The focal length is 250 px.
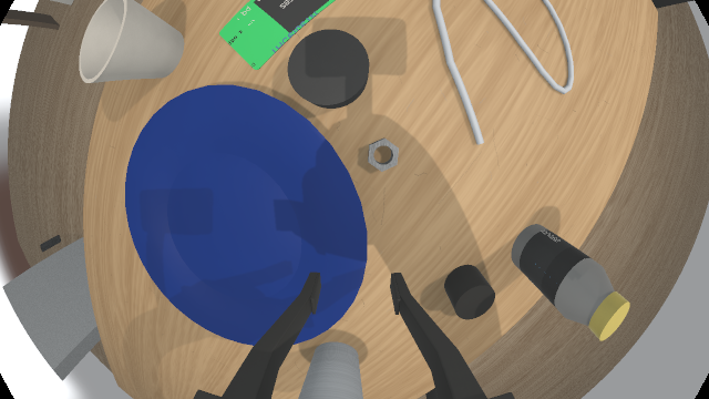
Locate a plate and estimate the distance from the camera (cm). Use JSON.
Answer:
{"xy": [244, 212], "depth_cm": 17.8}

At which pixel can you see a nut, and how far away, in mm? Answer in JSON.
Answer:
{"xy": [393, 156], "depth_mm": 157}

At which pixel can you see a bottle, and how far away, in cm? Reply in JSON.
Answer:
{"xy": [569, 280], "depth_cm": 11.1}

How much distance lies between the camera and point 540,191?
0.170 meters

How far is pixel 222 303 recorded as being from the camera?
0.661ft

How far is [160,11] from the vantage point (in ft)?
0.429

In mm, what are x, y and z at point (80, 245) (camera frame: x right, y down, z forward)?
(-1712, 287, 814)

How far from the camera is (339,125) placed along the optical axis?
16.3 centimetres

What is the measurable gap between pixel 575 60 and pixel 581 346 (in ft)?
7.546

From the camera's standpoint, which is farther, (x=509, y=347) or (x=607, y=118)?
(x=509, y=347)

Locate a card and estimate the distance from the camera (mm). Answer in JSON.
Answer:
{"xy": [268, 27], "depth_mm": 142}

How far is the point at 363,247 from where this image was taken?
6.52 inches

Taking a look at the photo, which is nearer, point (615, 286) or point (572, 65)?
point (572, 65)

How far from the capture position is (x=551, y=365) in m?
1.143

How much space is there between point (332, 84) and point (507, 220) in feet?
0.560

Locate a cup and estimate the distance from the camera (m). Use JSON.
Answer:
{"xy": [332, 374], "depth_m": 0.175}

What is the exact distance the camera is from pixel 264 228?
181mm

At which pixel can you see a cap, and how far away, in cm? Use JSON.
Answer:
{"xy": [469, 292], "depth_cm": 16.1}

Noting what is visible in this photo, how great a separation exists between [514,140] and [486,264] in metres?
0.108

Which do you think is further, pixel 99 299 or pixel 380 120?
pixel 99 299

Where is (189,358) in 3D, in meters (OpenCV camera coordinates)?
(-0.242, 0.234, 0.250)

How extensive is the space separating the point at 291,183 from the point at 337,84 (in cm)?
7.4

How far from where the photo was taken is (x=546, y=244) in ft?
0.485
